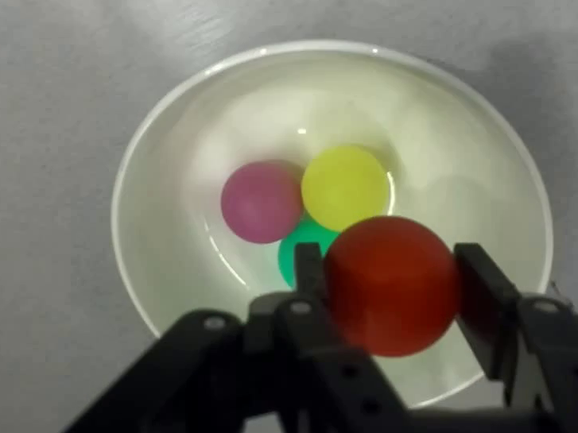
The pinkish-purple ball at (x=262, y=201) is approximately 38 mm in width.
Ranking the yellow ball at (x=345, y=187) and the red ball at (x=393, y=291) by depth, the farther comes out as the yellow ball.
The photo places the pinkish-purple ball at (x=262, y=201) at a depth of 266 mm.
